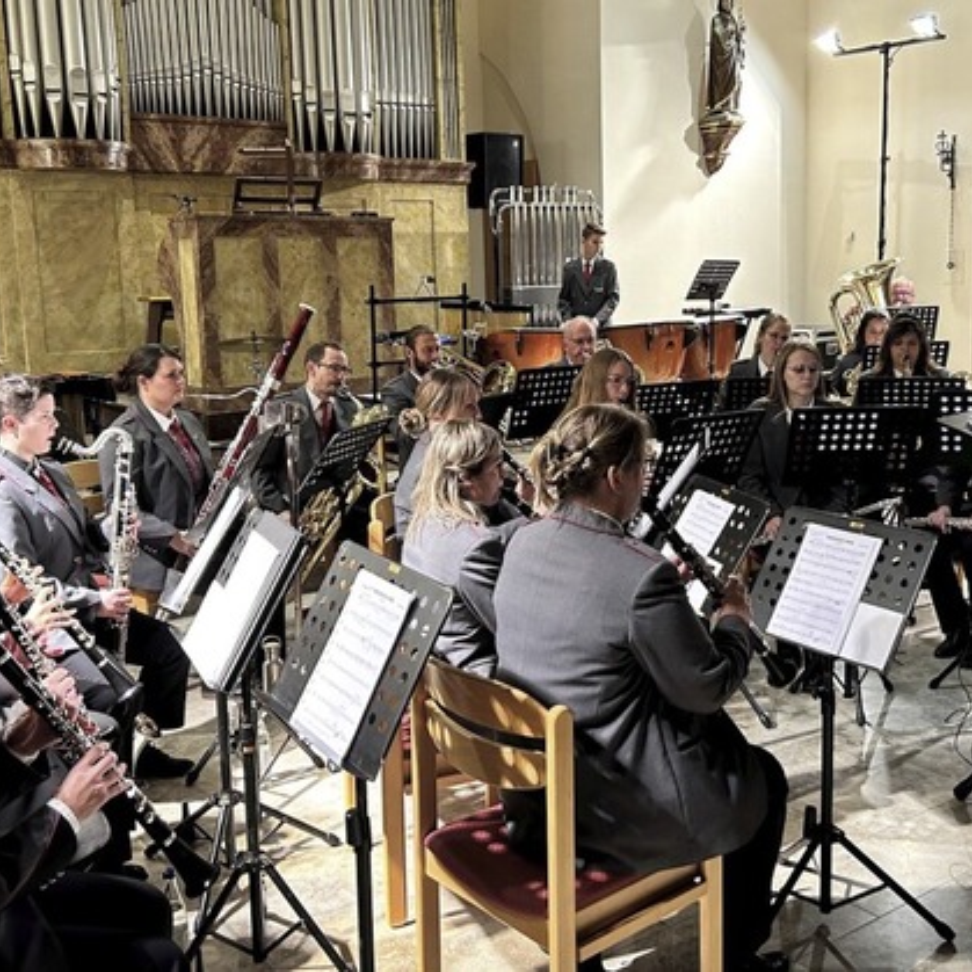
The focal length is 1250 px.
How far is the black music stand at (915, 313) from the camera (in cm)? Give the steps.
Endpoints: (890, 320), (938, 320)
Actual size ~ 33.3 cm
Size in pixels = 938 - 890 = 48 px
Distance = focal length * actual size / size in pixels = 1250 * 33.3 / 48 = 867.2 cm
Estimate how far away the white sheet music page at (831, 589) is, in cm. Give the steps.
Endpoints: (843, 529), (804, 647)
Actual size ~ 27.2 cm
Size in pixels = sqrt((843 - 804)**2 + (647 - 529)**2) = 124 px
Distance = focal length * actual size / size in pixels = 1250 * 27.2 / 124 = 274.2 cm
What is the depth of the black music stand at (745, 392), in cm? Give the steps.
Endpoints: (718, 394), (767, 394)
Actual size ~ 22.2 cm
Size in pixels = 767 - 718 = 49 px
Distance = focal length * actual size / size in pixels = 1250 * 22.2 / 49 = 566.3 cm
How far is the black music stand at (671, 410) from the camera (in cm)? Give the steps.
Endpoints: (636, 400), (715, 400)
Actual size ~ 33.7 cm
Size in pixels = 715 - 636 = 79 px
Distance = focal length * actual size / size in pixels = 1250 * 33.7 / 79 = 533.2 cm
